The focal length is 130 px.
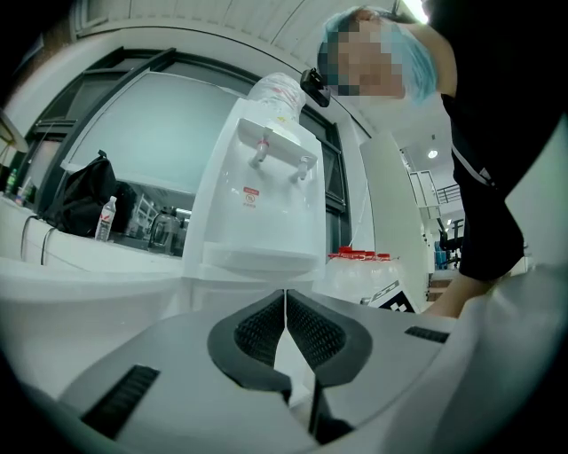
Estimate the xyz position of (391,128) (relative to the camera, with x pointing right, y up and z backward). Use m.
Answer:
(2.274, 2.085, -1.977)

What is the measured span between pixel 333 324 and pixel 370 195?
5.345 feet

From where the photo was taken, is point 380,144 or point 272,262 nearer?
point 272,262

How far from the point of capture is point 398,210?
3.444 ft

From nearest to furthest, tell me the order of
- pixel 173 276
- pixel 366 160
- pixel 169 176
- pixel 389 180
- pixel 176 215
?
pixel 173 276
pixel 176 215
pixel 169 176
pixel 389 180
pixel 366 160

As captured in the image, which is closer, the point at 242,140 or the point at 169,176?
the point at 242,140

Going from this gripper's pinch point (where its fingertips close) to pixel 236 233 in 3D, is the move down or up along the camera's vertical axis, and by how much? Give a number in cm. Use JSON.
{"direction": "up", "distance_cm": 4.2}

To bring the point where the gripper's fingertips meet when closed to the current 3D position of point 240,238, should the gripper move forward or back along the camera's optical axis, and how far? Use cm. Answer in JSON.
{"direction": "forward", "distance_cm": 9.7}

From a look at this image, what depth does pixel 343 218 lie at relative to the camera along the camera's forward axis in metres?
1.554

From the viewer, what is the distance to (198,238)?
0.151 metres

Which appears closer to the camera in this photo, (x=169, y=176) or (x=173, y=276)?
(x=173, y=276)

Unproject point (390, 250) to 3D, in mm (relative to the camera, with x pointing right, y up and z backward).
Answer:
(1005, -230, -1054)

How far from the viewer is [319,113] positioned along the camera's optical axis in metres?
1.840

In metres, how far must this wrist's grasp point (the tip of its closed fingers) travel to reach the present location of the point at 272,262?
0.081

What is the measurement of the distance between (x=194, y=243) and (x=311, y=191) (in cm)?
24.4

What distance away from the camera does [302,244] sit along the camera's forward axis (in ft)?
0.850

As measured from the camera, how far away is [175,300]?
130mm

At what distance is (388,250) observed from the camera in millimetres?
1074

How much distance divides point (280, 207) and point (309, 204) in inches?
2.78

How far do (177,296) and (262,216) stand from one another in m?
0.175

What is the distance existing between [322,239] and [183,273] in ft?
0.812

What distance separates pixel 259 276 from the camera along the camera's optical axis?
0.187m

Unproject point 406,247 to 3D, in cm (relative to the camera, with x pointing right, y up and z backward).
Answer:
(108.6, -19.3, -94.1)

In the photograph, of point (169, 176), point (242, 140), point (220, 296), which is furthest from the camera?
point (169, 176)

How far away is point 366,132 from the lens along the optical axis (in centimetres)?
204.9

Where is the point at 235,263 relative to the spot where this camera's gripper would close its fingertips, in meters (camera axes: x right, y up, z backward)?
(-0.072, 0.004, -0.056)

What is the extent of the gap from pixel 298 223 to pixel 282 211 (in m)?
0.041
